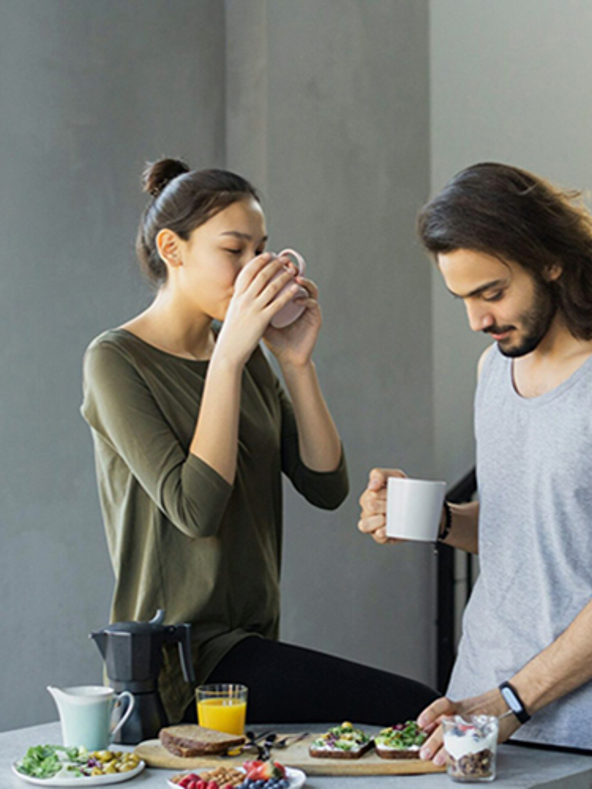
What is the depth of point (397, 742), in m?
1.576
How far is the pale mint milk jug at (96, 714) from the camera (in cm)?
161.7
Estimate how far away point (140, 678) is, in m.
1.679
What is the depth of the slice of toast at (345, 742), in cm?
158.8
